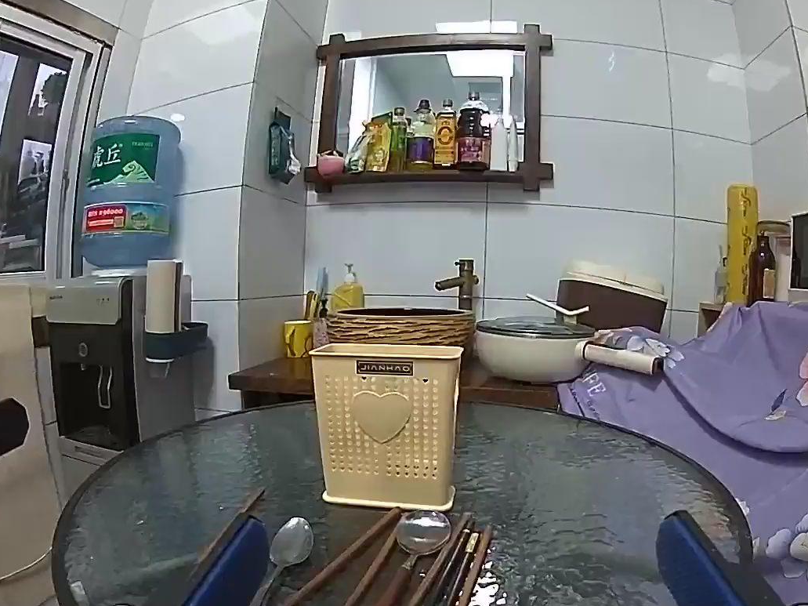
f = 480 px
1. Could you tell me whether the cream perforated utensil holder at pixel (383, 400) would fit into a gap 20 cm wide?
yes
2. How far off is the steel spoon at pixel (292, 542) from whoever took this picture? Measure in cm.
36.4 cm
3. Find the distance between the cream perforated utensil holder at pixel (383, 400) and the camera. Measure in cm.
44.8 cm
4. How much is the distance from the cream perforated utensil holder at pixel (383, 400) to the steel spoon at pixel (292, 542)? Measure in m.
0.156 m
